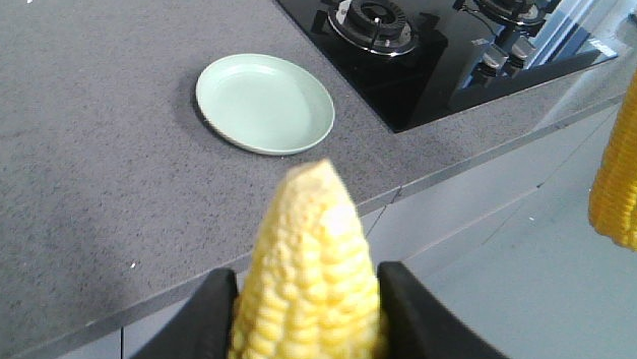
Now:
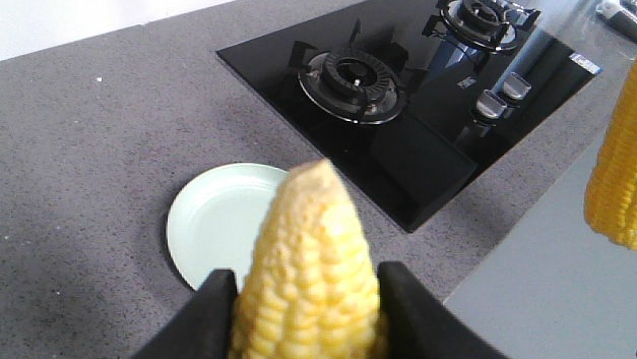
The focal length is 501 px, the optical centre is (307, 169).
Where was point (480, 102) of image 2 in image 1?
[486, 53]
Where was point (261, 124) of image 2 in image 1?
[289, 39]
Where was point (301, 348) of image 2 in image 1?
moved
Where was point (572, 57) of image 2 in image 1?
[591, 41]
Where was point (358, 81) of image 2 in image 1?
[377, 19]
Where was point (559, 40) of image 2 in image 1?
[581, 26]
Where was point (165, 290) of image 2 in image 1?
[189, 125]
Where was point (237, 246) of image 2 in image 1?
[249, 110]
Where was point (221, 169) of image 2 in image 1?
[247, 56]
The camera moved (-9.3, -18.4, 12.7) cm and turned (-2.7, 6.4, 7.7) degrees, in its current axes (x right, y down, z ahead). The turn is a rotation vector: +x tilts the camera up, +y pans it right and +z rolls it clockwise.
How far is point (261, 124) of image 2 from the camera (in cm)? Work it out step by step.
In image 1: (289, 39)
Lens distortion: small
Without the rotation = (289, 39) rotated by (2.7, -6.4, -7.7) degrees = (213, 19)
Parallax in y = 19 − 124 = -105 px
Pixels from centre = 19 − 169 = -150 px
Depth = (focal length × move down − pixels from centre × move ahead) ÷ parallax = (501 × (-18.4) − (-150) × 12.7) ÷ (-105) = (-9218.4 − (-1905)) ÷ (-105) = -7313.4 ÷ (-105) = 69.7 cm
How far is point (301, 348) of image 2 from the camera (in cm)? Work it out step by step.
In image 1: it moved, so can't triangulate
Depth by eye ≈ 9.9 cm
